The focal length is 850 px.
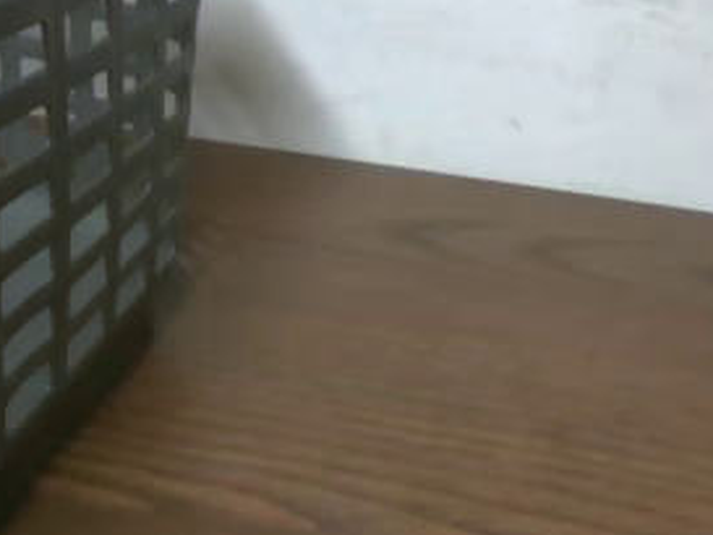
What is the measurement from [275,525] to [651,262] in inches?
12.33

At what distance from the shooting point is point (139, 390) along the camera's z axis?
38.5 centimetres

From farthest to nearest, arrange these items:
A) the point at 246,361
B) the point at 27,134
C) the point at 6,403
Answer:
the point at 246,361 → the point at 6,403 → the point at 27,134

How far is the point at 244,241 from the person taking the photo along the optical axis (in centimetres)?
50.7

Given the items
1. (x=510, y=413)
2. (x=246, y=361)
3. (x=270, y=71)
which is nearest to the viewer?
(x=510, y=413)

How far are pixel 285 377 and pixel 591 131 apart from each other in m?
0.31

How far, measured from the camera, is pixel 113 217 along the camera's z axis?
1.071 ft

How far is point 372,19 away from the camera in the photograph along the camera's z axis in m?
0.57

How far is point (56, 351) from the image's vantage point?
309 mm

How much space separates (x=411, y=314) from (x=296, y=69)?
0.741 ft

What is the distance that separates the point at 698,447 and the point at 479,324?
130 mm

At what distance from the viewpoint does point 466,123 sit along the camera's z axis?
594mm

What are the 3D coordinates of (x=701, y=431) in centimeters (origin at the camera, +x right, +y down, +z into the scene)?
(16.1, 7.7, 37.6)

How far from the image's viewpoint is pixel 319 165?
24.02 inches

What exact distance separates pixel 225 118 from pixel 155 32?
301 millimetres

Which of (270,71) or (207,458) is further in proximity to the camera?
(270,71)

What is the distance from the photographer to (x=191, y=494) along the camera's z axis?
331mm

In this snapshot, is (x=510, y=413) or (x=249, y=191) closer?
(x=510, y=413)

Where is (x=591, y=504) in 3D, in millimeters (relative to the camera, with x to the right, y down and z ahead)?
(96, 97, 332)

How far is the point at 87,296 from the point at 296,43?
1.032 ft

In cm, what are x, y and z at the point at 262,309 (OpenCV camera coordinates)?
(-4.6, 2.2, 44.5)

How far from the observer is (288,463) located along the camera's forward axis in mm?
348

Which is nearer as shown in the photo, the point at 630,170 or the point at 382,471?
the point at 382,471
